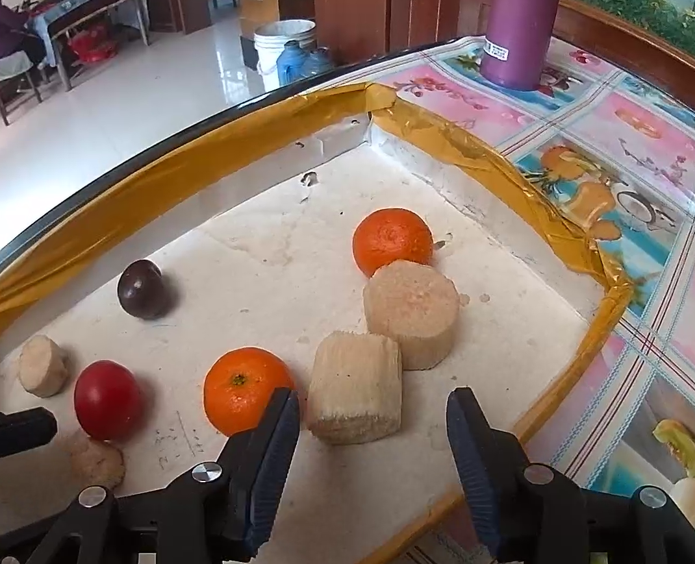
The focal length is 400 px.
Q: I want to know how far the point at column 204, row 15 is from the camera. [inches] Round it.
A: 113 in.
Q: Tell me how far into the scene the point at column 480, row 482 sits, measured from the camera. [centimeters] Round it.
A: 8 cm.
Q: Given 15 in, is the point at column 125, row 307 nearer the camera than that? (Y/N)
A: Y.
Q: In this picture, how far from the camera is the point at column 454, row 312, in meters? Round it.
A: 0.14 m.
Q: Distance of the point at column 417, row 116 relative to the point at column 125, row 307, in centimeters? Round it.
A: 18 cm.
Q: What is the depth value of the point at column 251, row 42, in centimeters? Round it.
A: 194 cm.
